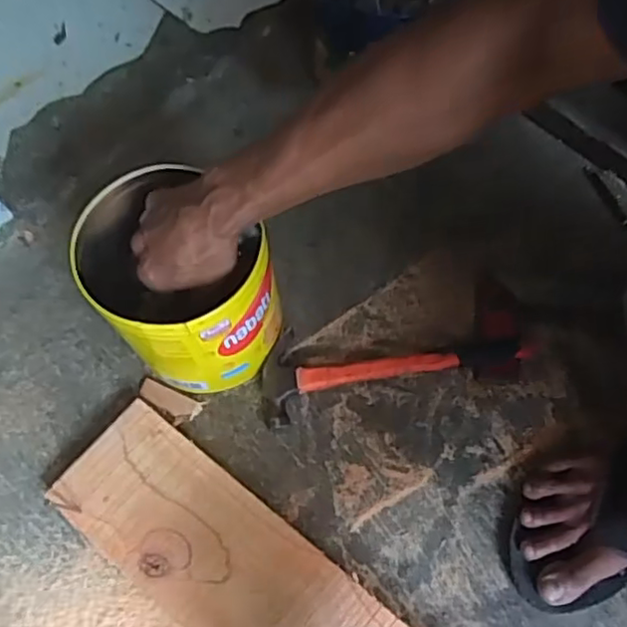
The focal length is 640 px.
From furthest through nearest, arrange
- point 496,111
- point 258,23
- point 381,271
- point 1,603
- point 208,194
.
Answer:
point 258,23 > point 381,271 > point 1,603 > point 208,194 > point 496,111

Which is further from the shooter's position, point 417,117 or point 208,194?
point 208,194

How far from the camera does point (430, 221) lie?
2.261 feet

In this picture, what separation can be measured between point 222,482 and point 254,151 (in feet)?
0.926

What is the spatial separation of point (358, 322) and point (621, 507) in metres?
0.295

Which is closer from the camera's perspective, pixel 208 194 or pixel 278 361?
pixel 208 194

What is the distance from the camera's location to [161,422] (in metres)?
0.592

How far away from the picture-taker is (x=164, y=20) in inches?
31.67

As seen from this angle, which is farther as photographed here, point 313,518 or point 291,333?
point 291,333

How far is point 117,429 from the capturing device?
1.953 ft

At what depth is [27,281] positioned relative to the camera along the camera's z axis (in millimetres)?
684

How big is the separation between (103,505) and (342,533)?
0.702ft

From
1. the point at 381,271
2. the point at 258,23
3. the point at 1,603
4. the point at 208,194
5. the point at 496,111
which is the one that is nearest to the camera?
the point at 496,111

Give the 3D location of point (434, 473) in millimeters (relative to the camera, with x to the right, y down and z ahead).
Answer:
(114, 150, 579)

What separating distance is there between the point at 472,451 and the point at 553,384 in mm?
107

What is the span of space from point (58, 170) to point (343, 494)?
47.1 cm

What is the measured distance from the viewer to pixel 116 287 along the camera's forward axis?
0.594 metres

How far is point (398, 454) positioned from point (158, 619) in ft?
0.842

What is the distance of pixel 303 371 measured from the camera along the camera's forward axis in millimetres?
607

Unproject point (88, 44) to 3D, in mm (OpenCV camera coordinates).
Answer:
(-262, -312, 795)

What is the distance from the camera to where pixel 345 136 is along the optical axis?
431 mm

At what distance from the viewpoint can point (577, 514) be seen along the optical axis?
528mm

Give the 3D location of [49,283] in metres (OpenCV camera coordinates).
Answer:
(-0.274, -0.030, 0.686)
